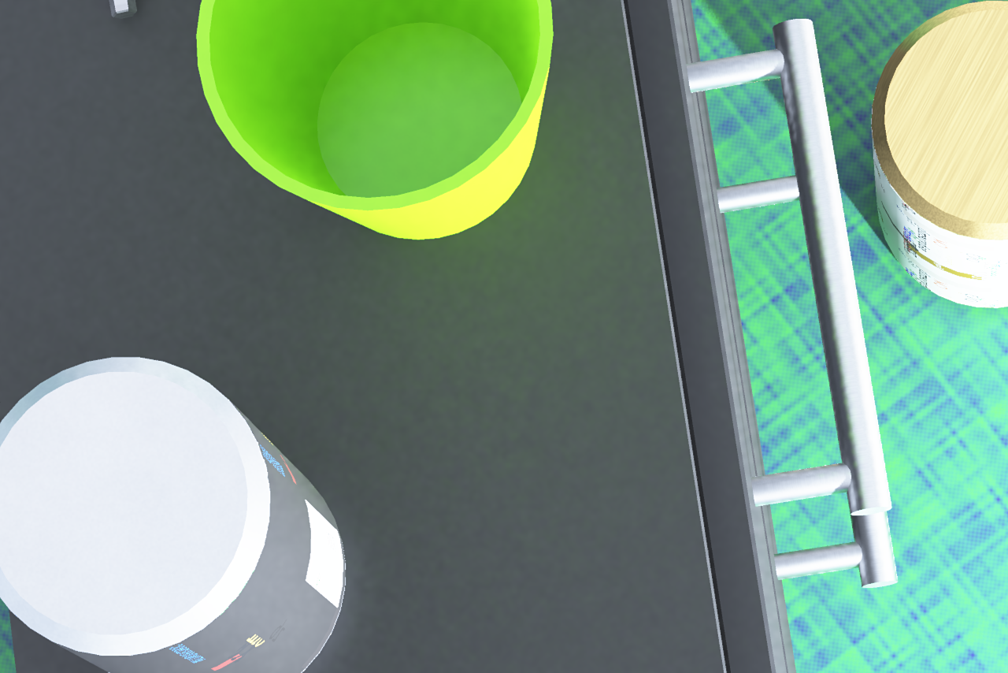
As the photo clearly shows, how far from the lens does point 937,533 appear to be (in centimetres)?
128.1

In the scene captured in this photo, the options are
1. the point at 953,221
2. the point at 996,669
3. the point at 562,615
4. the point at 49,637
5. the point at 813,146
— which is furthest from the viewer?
the point at 996,669

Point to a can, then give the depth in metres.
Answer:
[161,527], 0.864 metres

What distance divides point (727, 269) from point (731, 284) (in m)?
0.024

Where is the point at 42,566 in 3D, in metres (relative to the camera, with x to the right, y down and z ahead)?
(-0.100, 0.050, 0.865)

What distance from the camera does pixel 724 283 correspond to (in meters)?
1.113

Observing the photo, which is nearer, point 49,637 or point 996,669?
point 49,637

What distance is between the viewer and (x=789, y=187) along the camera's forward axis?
121.9 cm

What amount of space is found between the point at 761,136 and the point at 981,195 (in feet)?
0.455

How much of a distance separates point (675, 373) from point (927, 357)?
32.3 centimetres

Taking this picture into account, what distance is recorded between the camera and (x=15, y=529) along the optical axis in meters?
0.868

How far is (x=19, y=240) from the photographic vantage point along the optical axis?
100.8cm

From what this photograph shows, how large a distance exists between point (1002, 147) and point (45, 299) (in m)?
0.327

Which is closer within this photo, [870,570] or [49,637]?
[49,637]

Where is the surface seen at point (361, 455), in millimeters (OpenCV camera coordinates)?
(-35, 30, 987)

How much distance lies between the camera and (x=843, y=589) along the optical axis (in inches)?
50.41

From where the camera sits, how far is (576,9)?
1.004 m

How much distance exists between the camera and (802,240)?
4.278 ft
